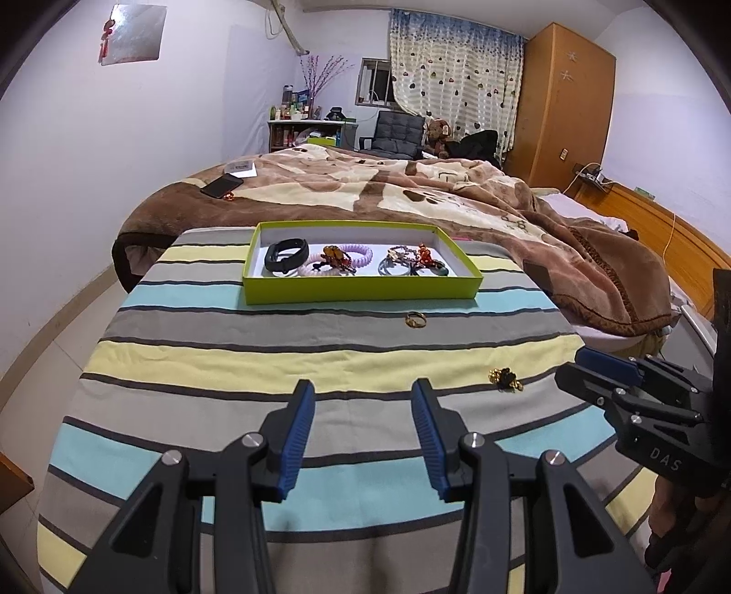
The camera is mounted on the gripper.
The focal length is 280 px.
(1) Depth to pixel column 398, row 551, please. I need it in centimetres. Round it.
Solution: about 12 centimetres
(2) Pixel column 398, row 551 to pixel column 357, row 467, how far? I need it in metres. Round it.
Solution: about 0.06 metres
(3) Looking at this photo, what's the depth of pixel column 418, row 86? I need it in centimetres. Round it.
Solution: about 190 centimetres
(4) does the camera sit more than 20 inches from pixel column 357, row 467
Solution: no
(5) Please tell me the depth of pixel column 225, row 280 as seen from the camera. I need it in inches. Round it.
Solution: about 12 inches
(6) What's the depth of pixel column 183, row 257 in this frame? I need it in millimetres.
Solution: about 336 millimetres
